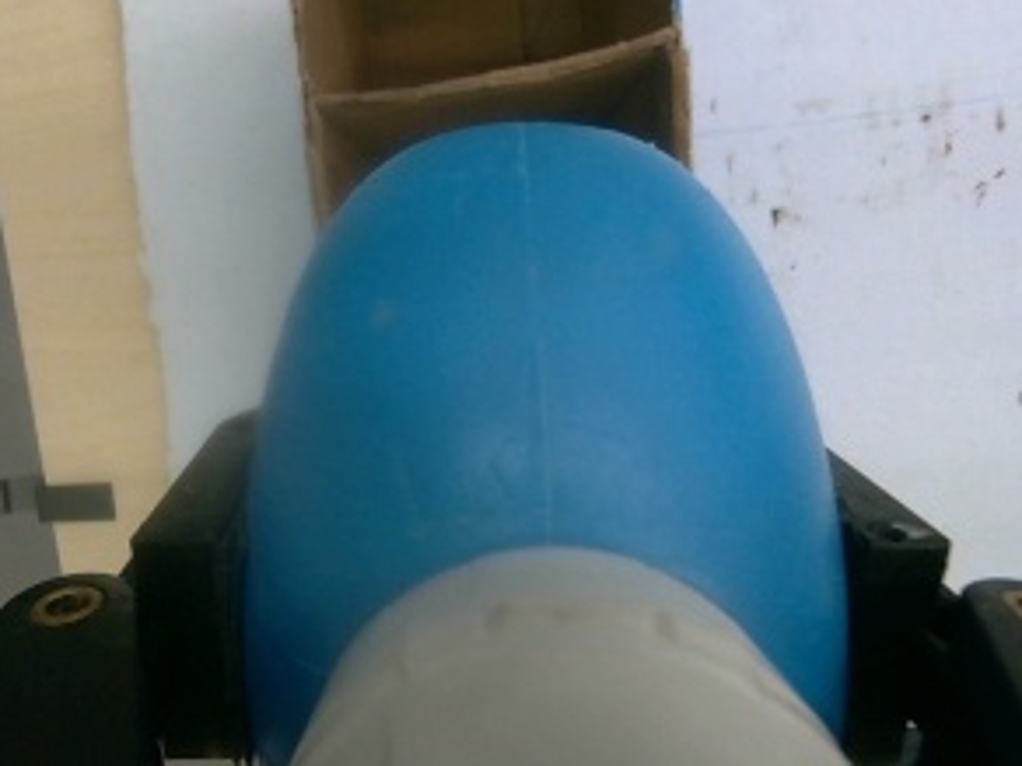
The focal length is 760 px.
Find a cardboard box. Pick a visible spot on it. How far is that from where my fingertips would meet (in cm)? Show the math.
Where the fingertips would meet: at (492, 457), depth ≈ 11.4 cm
Cardboard box: at (428, 61), depth ≈ 34.5 cm
Ahead = object depth - fingertip depth = 34.5 - 11.4 = 23.1 cm
Right of the fingertips ≈ -0.9 cm
Down from the fingertips ≈ -16.5 cm
Total distance = √(ahead² + right² + down²) = √(23.1² + (-0.9)² + (-16.5)²) = 28.4 cm
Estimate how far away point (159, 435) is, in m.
0.406
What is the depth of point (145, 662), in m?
0.066
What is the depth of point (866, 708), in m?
0.077
